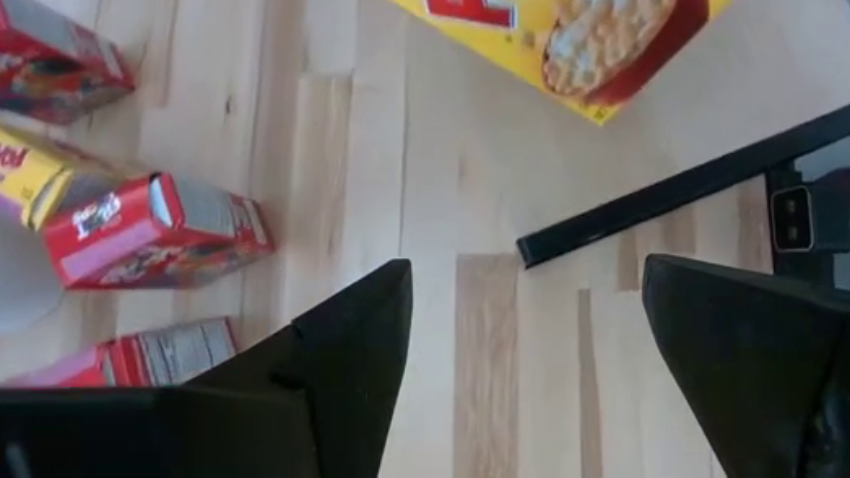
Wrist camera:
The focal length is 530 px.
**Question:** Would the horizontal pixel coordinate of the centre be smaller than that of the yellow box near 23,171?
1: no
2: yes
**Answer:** 1: no

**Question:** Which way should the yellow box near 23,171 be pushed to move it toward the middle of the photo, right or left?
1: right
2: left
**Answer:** 1: right

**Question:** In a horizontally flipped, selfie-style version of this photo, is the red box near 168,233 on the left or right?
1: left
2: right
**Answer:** 2: right

